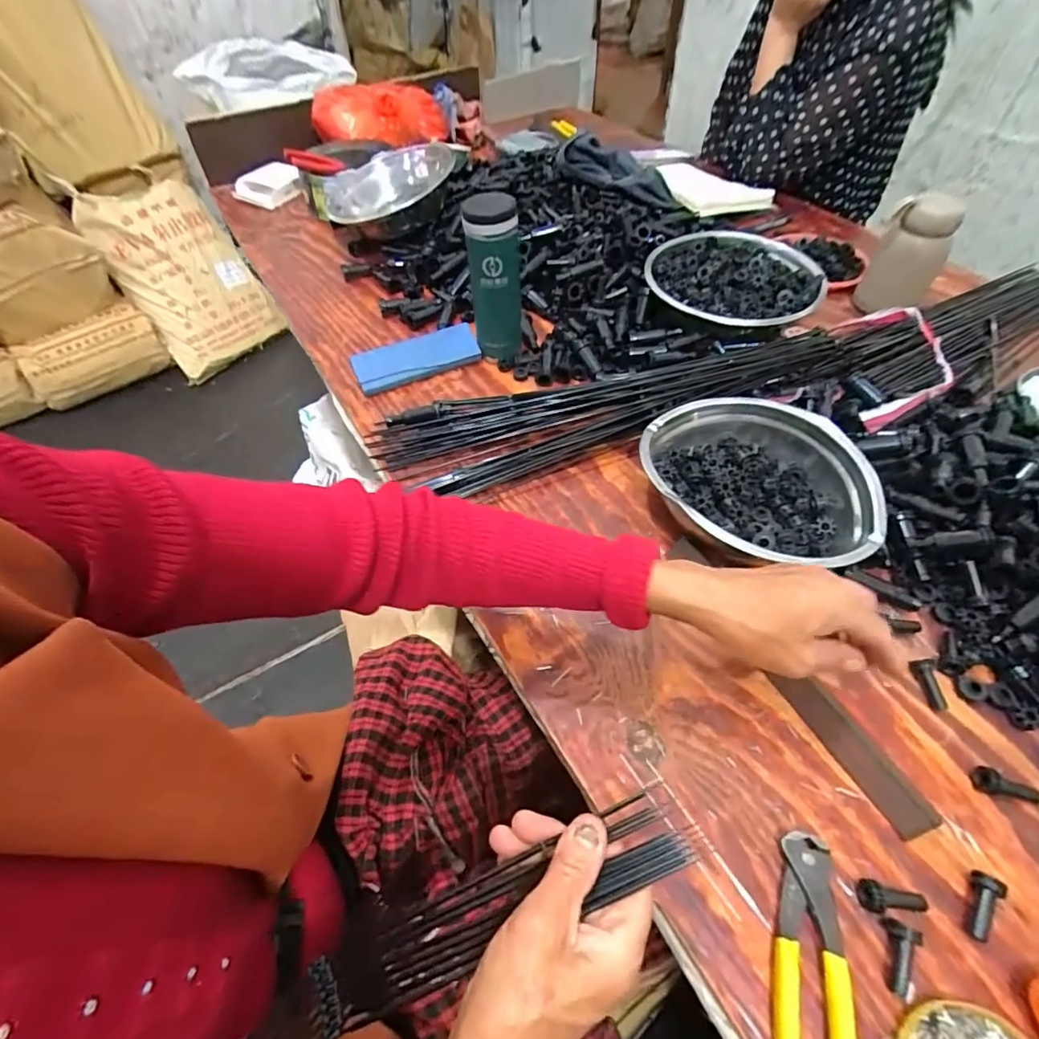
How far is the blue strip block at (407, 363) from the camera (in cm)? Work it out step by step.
Edge pixels: (355, 377), (476, 339)
Real size ≈ 17.0 cm
Size in the image = √((476 - 355)² + (377 - 339)²) = 127 px
Focal length ≈ 520 px
Distance = focal length · real size / size in the image = 520 · 17.0 / 127 = 69.6 cm
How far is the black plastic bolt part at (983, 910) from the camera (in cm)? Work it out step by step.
Edge pixels: (993, 876), (968, 936)
Real size ≈ 4.0 cm
Size in the image = √((993 - 968)² + (936 - 876)²) = 65 px
Distance = focal length · real size / size in the image = 520 · 4.0 / 65 = 32.0 cm
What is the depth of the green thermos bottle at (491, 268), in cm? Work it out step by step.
Edge pixels: (485, 191), (508, 365)
Real size ≈ 21.5 cm
Size in the image = √((508 - 485)² + (365 - 191)²) = 176 px
Distance = focal length · real size / size in the image = 520 · 21.5 / 176 = 63.5 cm
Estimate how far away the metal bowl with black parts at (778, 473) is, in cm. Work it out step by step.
Edge pixels: (644, 472), (883, 489)
Real size ≈ 23.1 cm
Size in the image = √((883 - 644)² + (489 - 472)²) = 240 px
Distance = focal length · real size / size in the image = 520 · 23.1 / 240 = 50.0 cm
